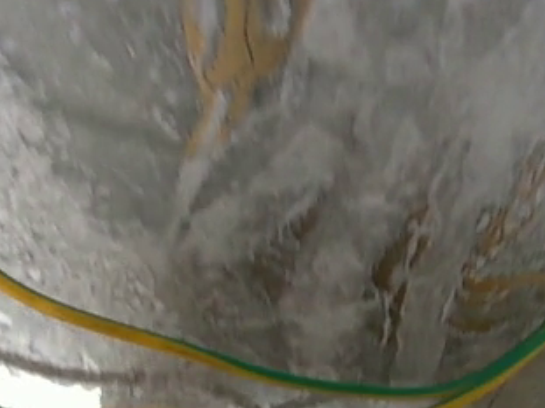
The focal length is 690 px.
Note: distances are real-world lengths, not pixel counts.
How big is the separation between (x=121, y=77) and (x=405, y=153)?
0.040 meters

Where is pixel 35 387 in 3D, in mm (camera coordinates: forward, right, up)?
(106, -37, -29)

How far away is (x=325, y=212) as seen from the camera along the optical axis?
9.6 cm

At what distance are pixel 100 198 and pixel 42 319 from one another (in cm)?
2.1

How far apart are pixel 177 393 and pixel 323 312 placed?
26 mm

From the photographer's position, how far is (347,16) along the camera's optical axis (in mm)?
90

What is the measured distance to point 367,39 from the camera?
0.090 meters

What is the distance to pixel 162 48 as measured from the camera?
0.092m

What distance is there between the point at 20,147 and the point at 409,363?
0.064m

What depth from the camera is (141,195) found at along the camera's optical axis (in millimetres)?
98

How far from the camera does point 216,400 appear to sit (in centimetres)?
10.4

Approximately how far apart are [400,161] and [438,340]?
27 millimetres

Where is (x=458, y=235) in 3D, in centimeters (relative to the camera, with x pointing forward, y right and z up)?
(9.5, 2.6, -0.4)

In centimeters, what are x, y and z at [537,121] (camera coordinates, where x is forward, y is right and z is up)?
(9.1, 3.5, 1.1)

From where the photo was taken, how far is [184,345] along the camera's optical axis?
102 millimetres

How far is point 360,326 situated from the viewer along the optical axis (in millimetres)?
99

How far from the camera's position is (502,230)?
3.71 inches

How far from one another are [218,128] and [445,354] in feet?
0.153
